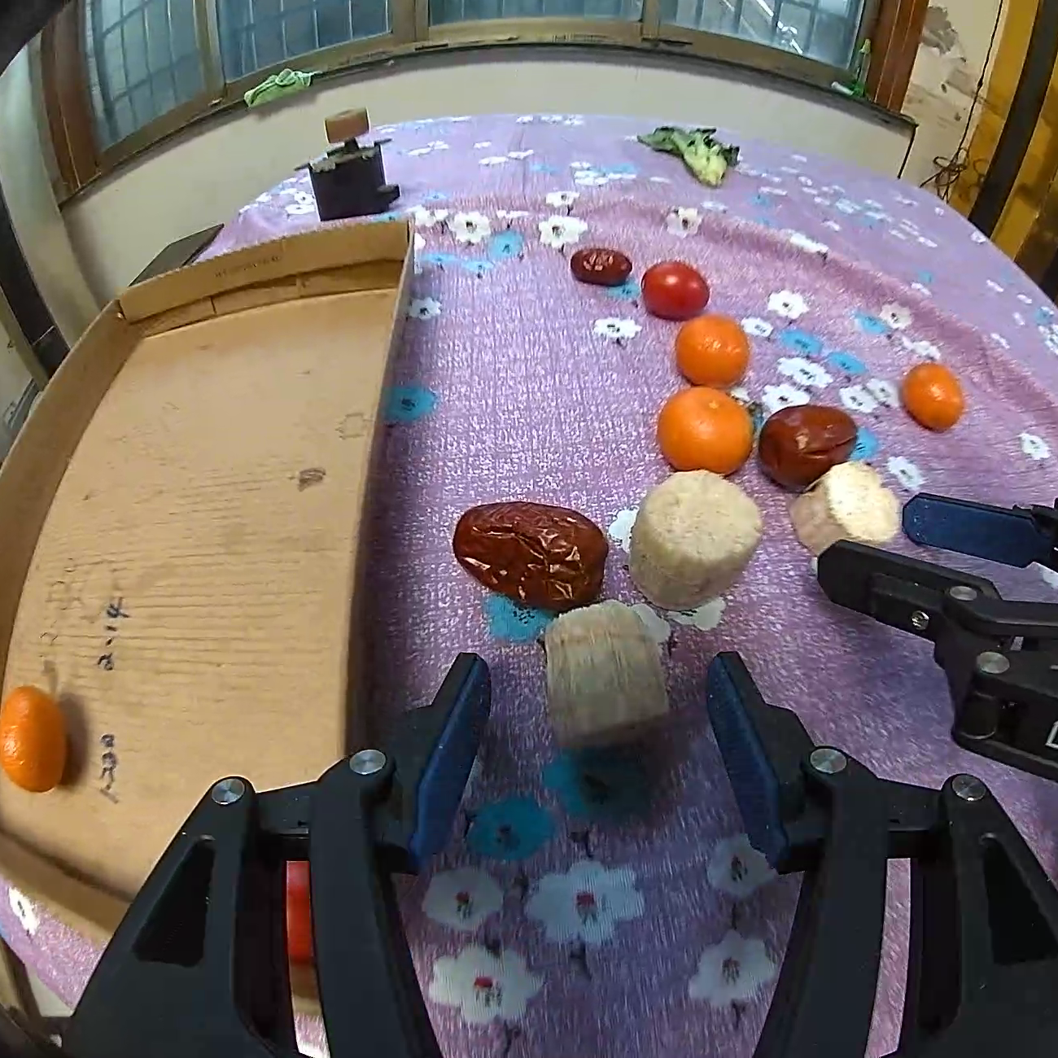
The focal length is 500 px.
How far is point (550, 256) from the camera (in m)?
0.257
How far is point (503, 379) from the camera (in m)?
0.197
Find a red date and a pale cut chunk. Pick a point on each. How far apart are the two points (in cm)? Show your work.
Red date: pixel (531, 554), depth ≈ 13.0 cm
Pale cut chunk: pixel (606, 684), depth ≈ 11.0 cm
Gap across the image ≈ 3.5 cm
Depth gap = 13.0 - 11.0 = 2.0 cm
Total distance = √(gap across the image² + depth gap²) = √(3.5² + 2.0²) = 4.0 cm
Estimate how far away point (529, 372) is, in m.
0.200
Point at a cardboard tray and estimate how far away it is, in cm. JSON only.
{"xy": [175, 456], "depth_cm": 15.5}
